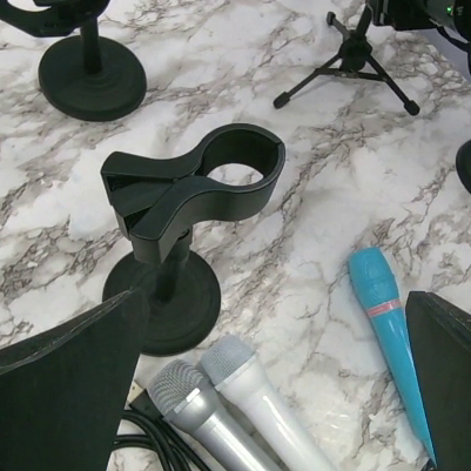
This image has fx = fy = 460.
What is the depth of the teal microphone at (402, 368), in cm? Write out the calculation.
Real size ≈ 22.6 cm
Edge pixels: (363, 250), (433, 462)
Size in pixels = √((433 - 363)² + (462 - 250)²) = 223 px
Distance from the camera = focal length × real size / size in pixels = 460 × 22.6 / 223 = 46.6 cm
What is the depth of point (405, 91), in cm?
66.5
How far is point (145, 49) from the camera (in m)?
0.55
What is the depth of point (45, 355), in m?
0.09
